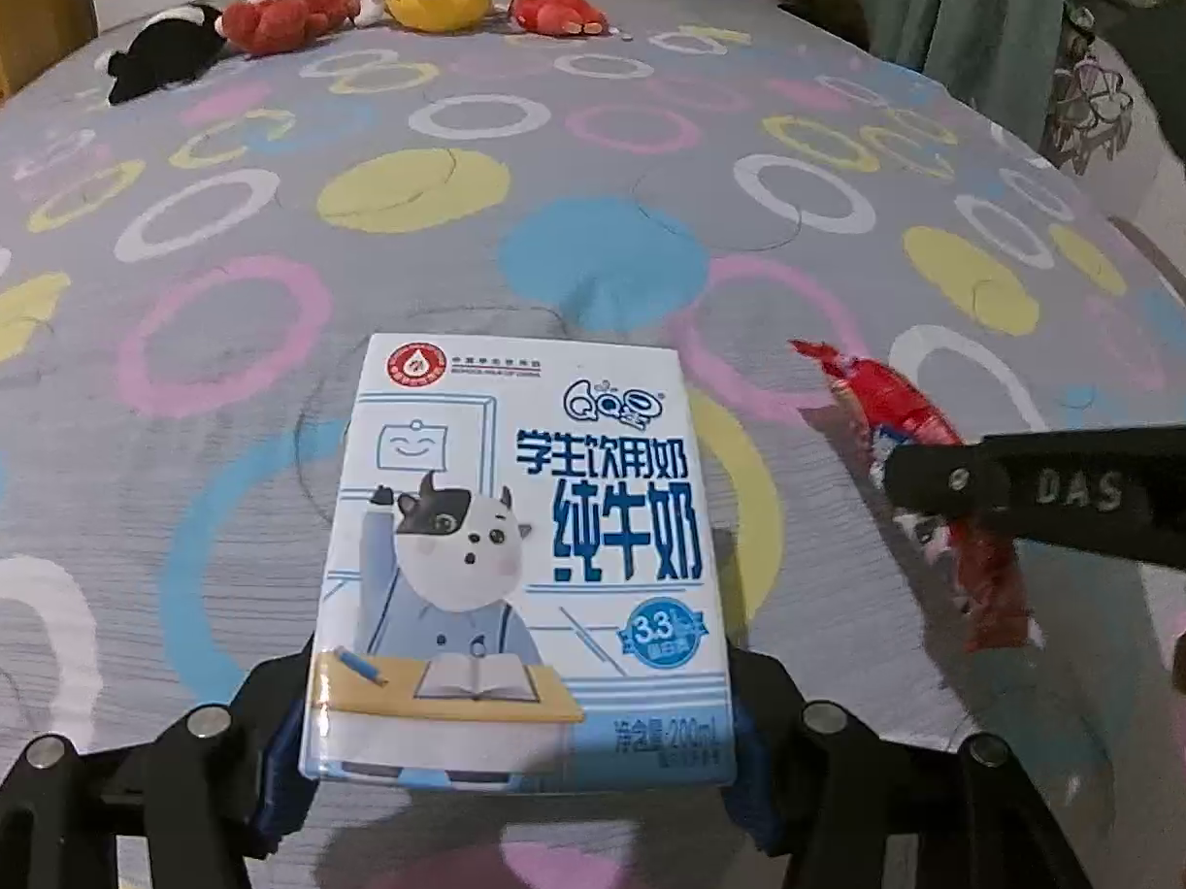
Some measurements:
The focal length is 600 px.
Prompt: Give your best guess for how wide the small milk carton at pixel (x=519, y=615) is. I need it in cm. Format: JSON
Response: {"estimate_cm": 6.2}

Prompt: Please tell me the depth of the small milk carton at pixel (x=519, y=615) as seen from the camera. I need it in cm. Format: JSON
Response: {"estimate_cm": 8.7}

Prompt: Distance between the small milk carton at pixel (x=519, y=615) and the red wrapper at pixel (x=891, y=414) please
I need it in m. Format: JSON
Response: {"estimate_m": 0.136}

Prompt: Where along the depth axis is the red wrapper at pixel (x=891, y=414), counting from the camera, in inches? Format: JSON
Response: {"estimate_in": 6.1}

